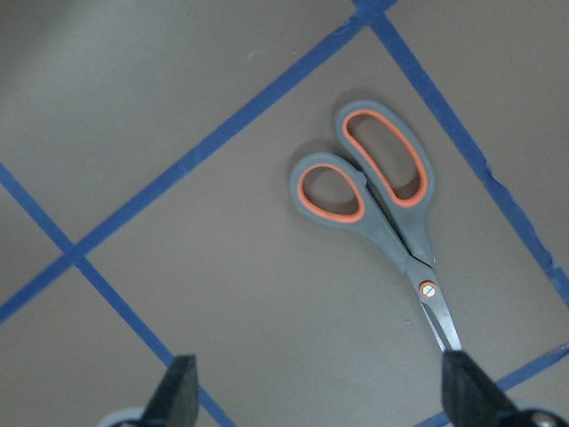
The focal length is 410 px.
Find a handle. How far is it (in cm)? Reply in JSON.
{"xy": [407, 213], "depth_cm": 23.8}
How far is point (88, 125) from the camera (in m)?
0.252
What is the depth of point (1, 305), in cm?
28.9
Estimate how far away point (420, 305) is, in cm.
25.9
